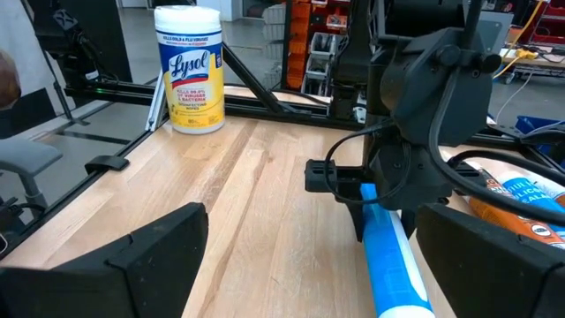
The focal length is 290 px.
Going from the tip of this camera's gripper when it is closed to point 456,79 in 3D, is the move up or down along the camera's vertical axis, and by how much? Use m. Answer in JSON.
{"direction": "up", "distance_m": 0.073}

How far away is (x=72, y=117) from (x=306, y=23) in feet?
6.650

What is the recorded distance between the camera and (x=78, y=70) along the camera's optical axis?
2.061ft

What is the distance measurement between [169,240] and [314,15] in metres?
2.540

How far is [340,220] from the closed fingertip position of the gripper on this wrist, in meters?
0.283

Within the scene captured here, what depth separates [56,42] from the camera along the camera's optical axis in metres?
0.590

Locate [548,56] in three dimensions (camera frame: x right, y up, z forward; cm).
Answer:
(170.3, 67.5, 183.0)

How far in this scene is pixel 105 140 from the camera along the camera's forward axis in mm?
2023

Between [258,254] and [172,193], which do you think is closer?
[258,254]

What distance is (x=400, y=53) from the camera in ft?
0.715

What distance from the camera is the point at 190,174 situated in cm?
44.0

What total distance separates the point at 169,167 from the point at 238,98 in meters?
0.269

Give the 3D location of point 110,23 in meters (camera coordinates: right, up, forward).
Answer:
(-1.583, 1.261, 2.601)

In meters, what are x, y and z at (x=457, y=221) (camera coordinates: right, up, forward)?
(0.050, -0.017, 0.082)

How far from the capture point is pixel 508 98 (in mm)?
2967

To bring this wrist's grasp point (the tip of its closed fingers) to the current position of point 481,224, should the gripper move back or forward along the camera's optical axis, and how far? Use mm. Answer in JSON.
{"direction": "back", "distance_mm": 29}

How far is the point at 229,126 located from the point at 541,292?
556 millimetres

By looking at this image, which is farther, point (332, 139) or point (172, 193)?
point (332, 139)

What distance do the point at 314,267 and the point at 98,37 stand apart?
117.81 inches

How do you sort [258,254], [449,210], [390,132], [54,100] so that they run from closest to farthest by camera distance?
[449,210] → [390,132] → [258,254] → [54,100]

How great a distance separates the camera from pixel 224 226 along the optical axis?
13.98 inches

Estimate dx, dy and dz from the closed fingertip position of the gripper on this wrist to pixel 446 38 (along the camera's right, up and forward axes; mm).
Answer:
(95, 98, 75)

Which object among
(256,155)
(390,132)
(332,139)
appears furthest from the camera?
(332,139)

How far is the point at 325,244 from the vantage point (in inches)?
13.46

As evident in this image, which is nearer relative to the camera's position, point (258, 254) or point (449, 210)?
point (449, 210)

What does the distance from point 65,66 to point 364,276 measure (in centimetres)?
73.4

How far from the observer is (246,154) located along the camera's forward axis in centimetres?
49.8
